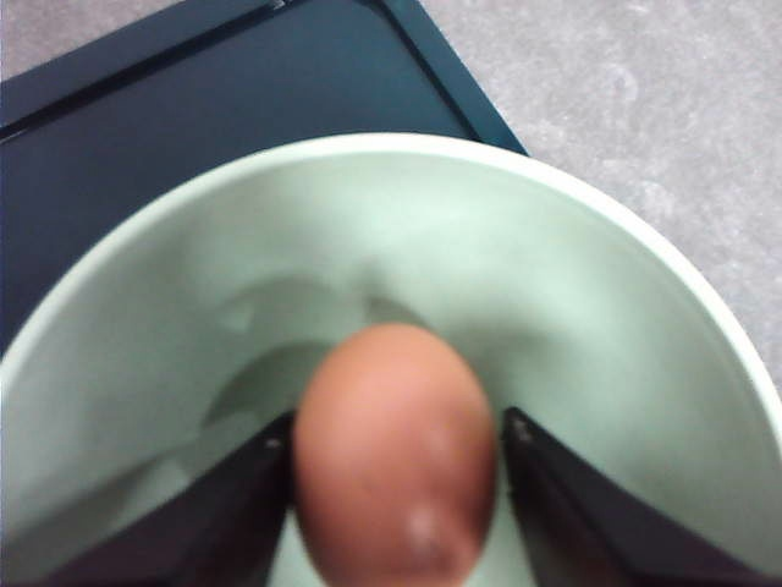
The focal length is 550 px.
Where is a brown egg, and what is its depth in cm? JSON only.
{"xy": [395, 428], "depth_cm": 10.2}
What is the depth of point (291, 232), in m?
0.114
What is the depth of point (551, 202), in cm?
10.6
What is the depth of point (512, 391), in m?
0.143
